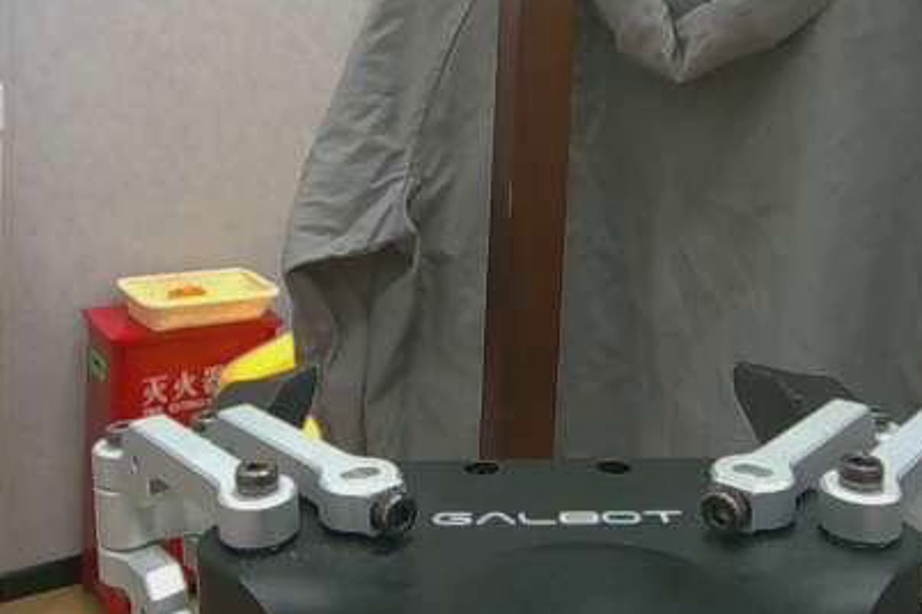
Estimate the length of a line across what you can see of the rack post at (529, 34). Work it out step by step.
Real span ≈ 4.3 cm
Edge pixels: (500, 33), (571, 36)
Span in pixels = √((571 − 500)² + (36 − 33)²) = 71 px
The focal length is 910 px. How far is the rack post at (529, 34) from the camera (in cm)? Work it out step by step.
Depth = focal length × real span / span in pixels = 910 × 4.3 / 71 = 55.1 cm
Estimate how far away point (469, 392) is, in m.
0.611
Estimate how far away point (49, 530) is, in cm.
179.1
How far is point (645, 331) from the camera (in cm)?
56.6
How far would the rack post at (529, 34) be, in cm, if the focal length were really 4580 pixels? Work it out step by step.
Depth = focal length × real span / span in pixels = 4580 × 4.3 / 71 = 277.4 cm
